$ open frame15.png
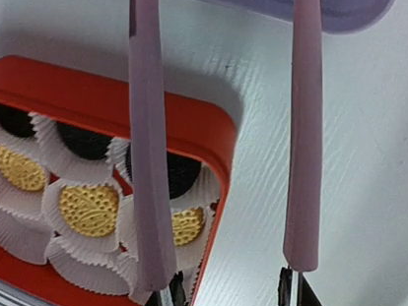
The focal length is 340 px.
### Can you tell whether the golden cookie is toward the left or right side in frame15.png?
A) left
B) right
A

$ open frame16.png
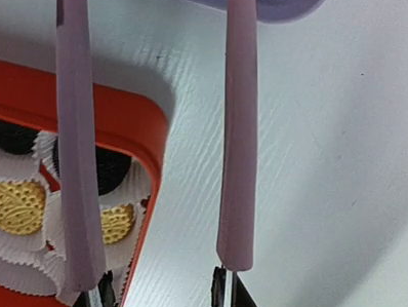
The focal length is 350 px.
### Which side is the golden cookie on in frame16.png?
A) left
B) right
A

